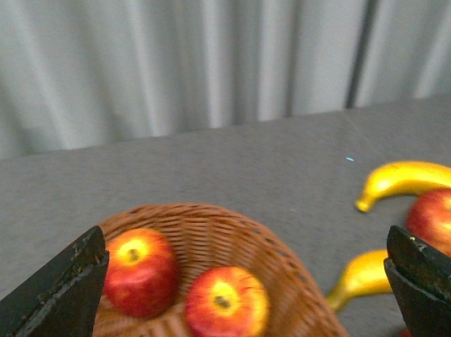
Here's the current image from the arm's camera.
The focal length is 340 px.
Which side edge of the image, right or left, would the red apple at (443, 216) reach first if pushed sideways along the shortest route out? -> right
If I crop the image to keep only what lies left of the gripper, will the red apple at (443, 216) still be in the crop? -> no
